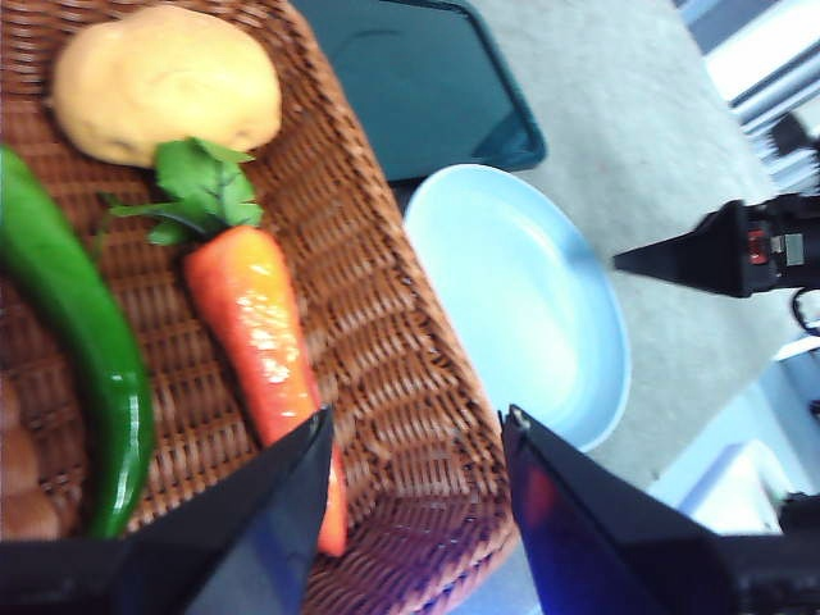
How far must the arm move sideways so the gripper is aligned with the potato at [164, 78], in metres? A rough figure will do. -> left 0.10
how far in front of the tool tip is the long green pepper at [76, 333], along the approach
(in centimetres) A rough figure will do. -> 7
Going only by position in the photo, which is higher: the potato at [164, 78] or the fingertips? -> the potato at [164, 78]
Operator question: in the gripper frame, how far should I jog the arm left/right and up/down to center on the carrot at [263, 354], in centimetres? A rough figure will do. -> left 6, down 3
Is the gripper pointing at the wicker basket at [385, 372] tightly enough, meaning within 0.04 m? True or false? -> false
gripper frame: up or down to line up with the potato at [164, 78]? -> up
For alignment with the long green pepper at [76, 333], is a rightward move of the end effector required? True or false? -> false
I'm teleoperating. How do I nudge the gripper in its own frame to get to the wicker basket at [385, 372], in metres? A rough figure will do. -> left 0.02, down 0.05, forward 0.13
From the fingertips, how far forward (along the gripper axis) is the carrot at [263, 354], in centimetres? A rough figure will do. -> 10
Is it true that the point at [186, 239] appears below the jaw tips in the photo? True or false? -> false
